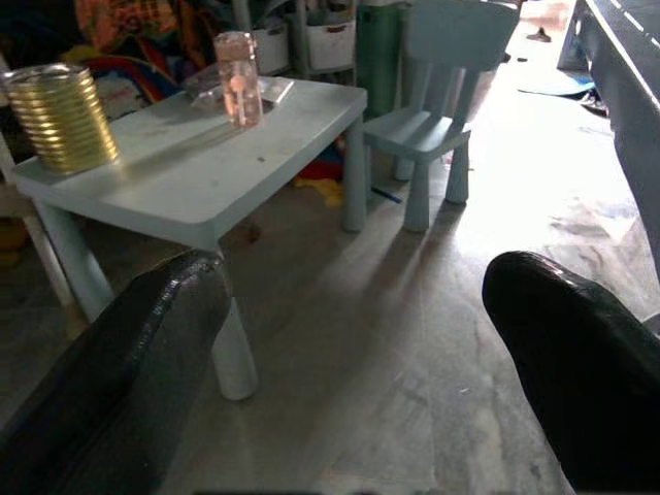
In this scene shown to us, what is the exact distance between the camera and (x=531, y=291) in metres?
0.084

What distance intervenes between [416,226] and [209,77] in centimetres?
73.3

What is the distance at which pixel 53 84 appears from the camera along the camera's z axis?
73.4cm

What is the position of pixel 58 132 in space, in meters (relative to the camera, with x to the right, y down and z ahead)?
(-0.503, -0.210, 0.767)

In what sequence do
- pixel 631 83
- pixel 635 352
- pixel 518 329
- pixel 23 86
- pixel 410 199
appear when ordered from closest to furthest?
1. pixel 635 352
2. pixel 518 329
3. pixel 631 83
4. pixel 23 86
5. pixel 410 199

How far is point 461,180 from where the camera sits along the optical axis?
55.96 inches

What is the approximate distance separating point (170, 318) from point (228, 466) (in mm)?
858

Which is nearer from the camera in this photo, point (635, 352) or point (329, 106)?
point (635, 352)

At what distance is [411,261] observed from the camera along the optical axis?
1.230m

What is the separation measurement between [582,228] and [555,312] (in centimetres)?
147.1

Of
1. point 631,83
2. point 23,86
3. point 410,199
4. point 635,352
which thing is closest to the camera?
point 635,352

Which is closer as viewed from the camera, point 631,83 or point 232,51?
point 631,83

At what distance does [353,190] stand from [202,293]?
46.96 inches

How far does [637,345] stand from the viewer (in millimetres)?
63

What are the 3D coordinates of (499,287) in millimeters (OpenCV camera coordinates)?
(38, 9, 96)

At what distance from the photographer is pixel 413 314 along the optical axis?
1.081m

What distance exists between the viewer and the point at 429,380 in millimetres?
936

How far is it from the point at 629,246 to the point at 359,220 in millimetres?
822

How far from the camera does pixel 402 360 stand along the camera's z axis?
976 millimetres

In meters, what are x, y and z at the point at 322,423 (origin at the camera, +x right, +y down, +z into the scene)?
(-0.022, 0.364, 0.866)

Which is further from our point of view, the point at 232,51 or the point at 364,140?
the point at 364,140

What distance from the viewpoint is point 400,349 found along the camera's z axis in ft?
3.275

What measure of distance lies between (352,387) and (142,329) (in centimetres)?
91.3
